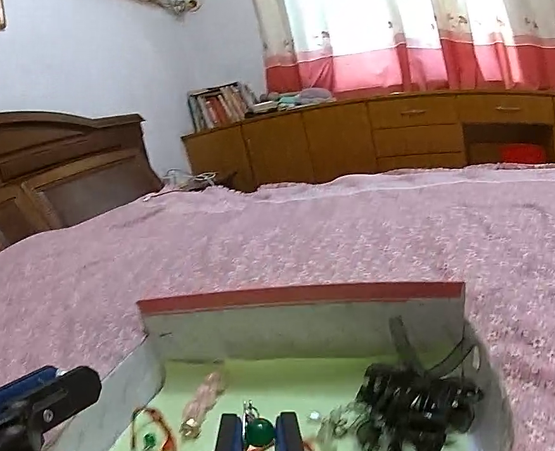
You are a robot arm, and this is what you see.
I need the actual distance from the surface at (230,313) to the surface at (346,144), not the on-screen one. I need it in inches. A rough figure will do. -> about 78 inches
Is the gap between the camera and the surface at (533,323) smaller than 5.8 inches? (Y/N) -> N
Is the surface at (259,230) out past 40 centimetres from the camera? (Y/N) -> Y
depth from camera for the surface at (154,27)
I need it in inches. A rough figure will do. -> about 89 inches
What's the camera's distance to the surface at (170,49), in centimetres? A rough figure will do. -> about 243 centimetres
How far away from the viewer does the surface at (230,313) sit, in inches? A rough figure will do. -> about 12 inches
